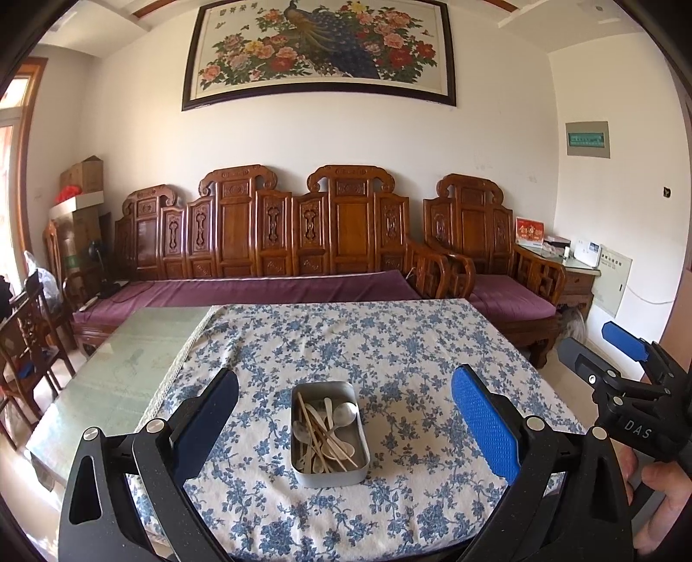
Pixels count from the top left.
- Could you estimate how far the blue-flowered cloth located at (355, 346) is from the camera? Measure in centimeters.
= 72.1
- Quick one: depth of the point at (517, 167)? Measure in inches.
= 59.1
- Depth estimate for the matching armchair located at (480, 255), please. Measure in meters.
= 1.605
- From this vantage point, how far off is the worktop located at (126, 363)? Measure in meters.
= 0.562
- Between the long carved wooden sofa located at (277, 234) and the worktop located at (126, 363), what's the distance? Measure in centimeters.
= 112.9
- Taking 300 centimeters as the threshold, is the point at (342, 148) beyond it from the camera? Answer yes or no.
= No.
